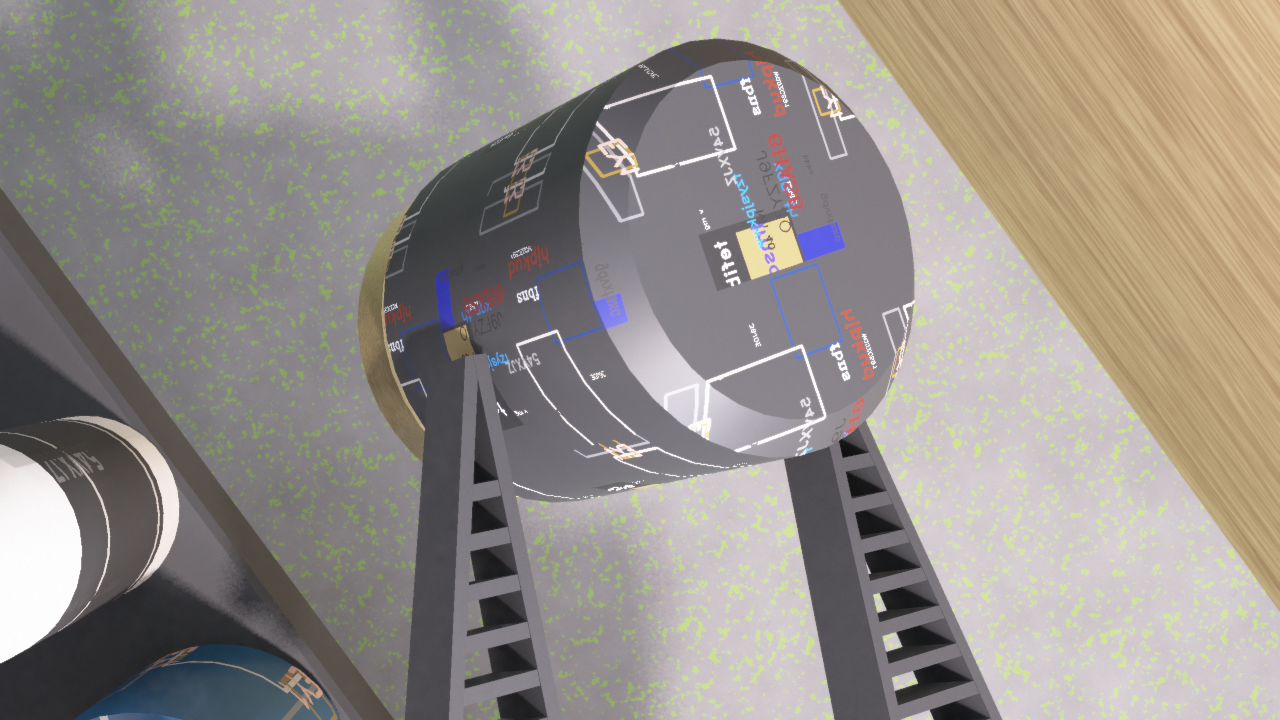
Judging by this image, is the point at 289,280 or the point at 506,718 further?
the point at 289,280

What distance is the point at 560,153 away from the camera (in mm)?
315

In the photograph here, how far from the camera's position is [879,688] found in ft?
1.217

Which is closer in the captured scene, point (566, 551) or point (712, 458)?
point (712, 458)

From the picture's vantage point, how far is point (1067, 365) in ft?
3.678

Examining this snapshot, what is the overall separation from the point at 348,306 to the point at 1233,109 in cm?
62.7

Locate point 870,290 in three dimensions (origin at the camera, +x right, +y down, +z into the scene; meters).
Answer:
(0.043, -0.013, 0.332)

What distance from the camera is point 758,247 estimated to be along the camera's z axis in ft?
1.042

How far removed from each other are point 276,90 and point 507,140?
2.637 ft

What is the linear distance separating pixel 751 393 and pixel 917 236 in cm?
82.7

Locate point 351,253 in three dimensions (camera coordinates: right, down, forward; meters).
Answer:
(-0.181, -0.067, 1.119)

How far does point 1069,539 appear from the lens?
1.124 meters

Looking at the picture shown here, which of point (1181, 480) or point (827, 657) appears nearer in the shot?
point (827, 657)

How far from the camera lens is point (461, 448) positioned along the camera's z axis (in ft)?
1.061

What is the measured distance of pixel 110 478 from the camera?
40.3 centimetres

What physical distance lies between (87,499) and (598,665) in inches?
30.22

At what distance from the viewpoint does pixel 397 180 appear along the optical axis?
1117 millimetres
